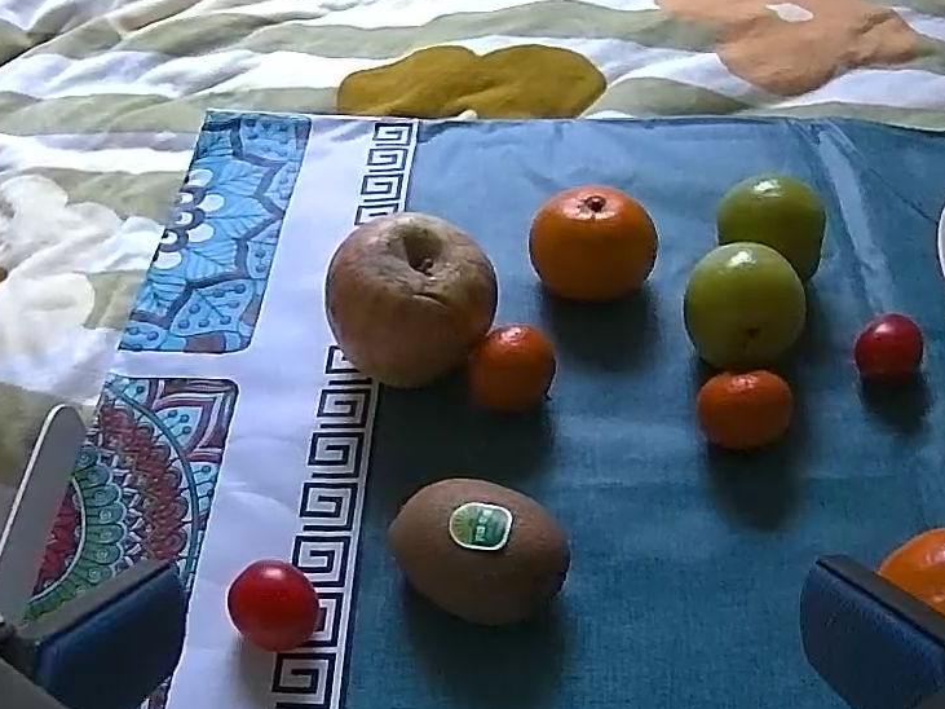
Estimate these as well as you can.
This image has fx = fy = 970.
Input: how wide the brown apple is? Tell me briefly.
Output: Roughly 66 mm.
Input: To grasp the kiwi, what opening width is needed? Tell me briefly.
Output: That'd be about 61 mm.
Input: Of the two, the cherry tomato @ (276, 612) and the brown apple, which one is farther back? Tell me briefly.
Output: The brown apple is the farther one.
Input: If you stretched a string from the kiwi @ (441, 529) straight to the cherry tomato @ (276, 612), how long would it be? Tell me briefly.
Output: The distance is about 65 mm.
